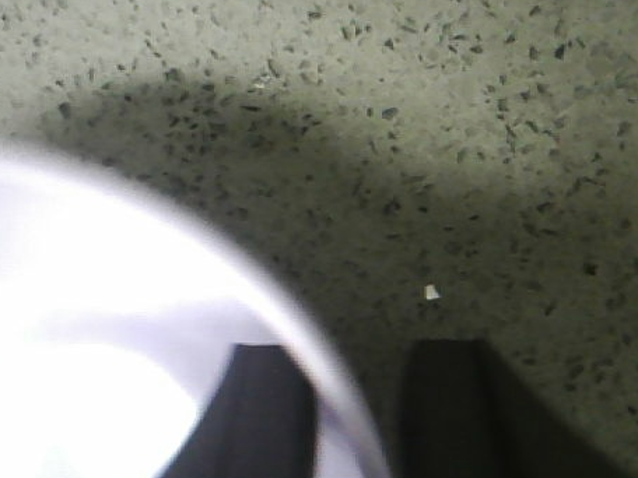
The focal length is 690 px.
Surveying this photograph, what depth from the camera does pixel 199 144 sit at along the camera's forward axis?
0.477ft

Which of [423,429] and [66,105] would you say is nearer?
[423,429]

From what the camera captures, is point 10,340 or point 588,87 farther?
point 10,340

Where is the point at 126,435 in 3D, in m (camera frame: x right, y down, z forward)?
(-0.040, 0.041, 0.150)

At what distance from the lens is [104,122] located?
0.488ft

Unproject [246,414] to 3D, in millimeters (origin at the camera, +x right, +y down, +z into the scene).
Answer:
(-9, 21, 86)

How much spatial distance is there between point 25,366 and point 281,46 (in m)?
0.086

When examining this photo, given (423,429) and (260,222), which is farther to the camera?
(260,222)

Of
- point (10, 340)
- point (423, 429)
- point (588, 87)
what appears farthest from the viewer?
point (10, 340)

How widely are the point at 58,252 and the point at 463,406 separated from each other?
9.2 centimetres

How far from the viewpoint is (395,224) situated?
140mm

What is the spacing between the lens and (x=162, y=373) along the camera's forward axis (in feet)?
0.482

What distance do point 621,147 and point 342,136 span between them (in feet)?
0.180

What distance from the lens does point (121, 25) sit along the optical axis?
0.480 ft

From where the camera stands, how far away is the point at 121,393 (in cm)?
14.9

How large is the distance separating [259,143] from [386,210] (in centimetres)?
3.0

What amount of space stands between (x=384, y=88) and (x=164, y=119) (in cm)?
4.6

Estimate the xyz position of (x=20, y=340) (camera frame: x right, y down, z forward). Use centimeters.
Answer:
(-6.2, 2.1, 15.1)

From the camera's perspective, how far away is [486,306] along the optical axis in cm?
13.8

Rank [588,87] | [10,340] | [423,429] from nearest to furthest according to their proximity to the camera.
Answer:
[423,429], [588,87], [10,340]

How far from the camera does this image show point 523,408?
0.087 meters

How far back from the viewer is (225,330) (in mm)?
141

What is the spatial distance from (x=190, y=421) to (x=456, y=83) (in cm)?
8.8
